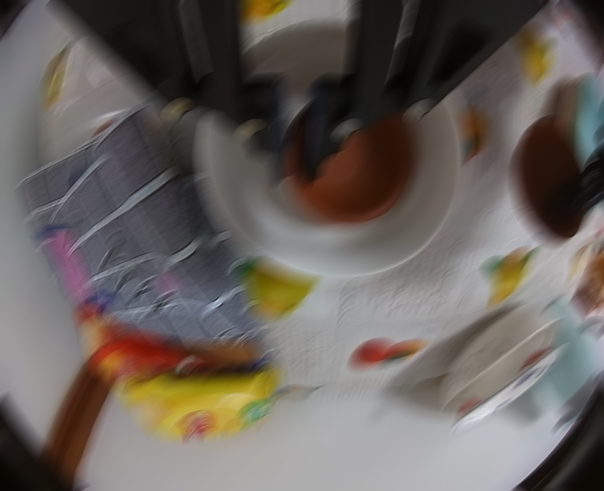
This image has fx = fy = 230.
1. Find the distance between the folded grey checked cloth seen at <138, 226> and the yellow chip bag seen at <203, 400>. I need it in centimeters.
18.9
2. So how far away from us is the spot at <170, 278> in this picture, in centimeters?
14.0
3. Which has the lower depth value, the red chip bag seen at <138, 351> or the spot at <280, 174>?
spot at <280, 174>
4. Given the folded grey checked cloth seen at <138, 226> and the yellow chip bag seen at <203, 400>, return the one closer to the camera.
folded grey checked cloth
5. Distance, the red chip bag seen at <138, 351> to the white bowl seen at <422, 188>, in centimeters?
31.3
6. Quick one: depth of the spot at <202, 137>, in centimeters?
8.5
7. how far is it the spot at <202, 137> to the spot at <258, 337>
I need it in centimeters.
19.6
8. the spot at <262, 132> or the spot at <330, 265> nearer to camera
spot at <262, 132>
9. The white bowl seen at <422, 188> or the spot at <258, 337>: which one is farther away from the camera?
spot at <258, 337>
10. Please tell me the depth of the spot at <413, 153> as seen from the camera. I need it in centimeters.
10.2
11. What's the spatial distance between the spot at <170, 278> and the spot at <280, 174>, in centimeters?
10.4
